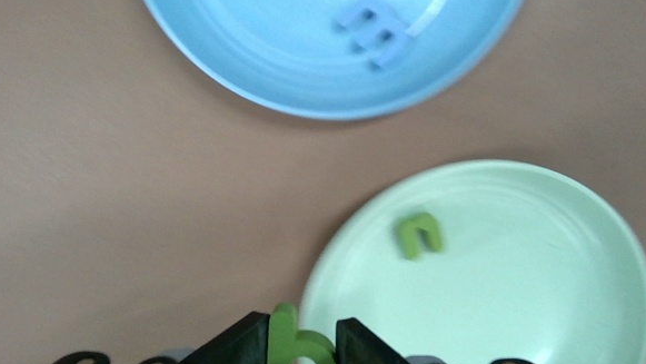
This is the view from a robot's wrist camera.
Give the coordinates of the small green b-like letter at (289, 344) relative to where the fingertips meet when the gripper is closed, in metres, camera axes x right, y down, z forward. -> -0.003, -0.007, -0.023
